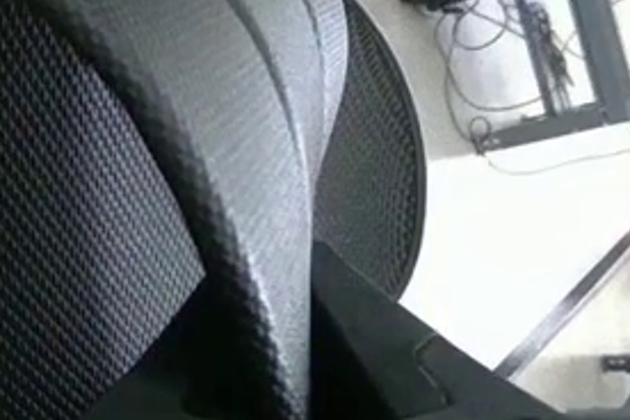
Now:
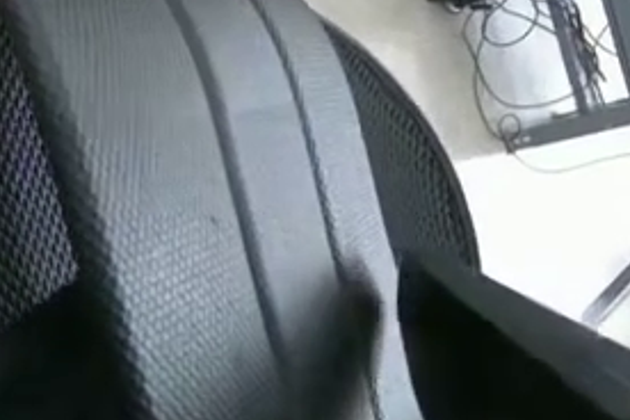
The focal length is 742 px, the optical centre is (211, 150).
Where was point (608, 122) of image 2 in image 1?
[575, 125]
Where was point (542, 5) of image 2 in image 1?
[511, 10]
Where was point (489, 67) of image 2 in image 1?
[460, 70]
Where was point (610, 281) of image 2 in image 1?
[576, 283]
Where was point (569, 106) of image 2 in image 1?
[538, 109]
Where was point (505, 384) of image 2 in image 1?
on the gripper
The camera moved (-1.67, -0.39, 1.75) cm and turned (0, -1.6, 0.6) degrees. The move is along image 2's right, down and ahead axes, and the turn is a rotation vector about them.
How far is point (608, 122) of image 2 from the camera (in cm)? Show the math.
In image 1: (575, 125)
Lens distortion: small
Corrected for the turn = (575, 125) rotated by (0, 1.6, -0.6) degrees = (601, 121)
Shift in x = 601 − 608 = -7 px, too small to triangulate
Depth by eye ≈ 257.0 cm
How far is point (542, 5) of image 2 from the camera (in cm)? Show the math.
In image 1: (511, 10)
Lens distortion: small
Corrected for the turn = (511, 10) rotated by (0, 1.6, -0.6) degrees = (534, 5)
Shift in x = 534 − 542 = -8 px, too small to triangulate
Depth by eye ≈ 272.6 cm
